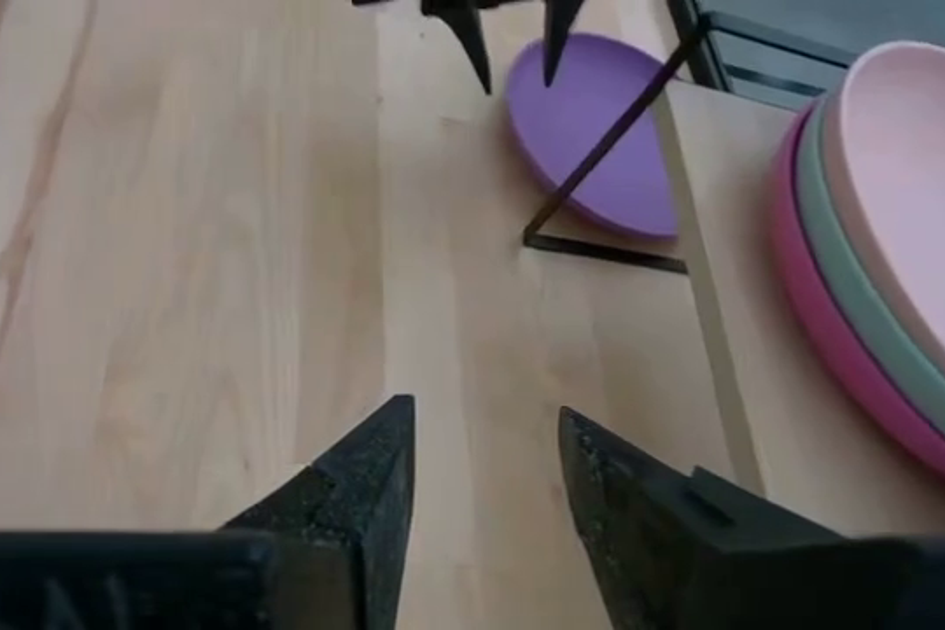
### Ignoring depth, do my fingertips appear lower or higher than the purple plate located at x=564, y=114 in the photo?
lower

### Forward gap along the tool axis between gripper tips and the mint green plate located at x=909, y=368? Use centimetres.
about 6.2 cm

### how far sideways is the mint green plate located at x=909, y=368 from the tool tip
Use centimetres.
13.8 cm right

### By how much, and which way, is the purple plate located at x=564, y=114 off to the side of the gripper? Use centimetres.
9.8 cm right

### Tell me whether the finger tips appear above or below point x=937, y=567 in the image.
above

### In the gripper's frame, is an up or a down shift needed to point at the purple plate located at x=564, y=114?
up

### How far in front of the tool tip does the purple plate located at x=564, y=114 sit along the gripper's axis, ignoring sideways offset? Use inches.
about 14.9 in

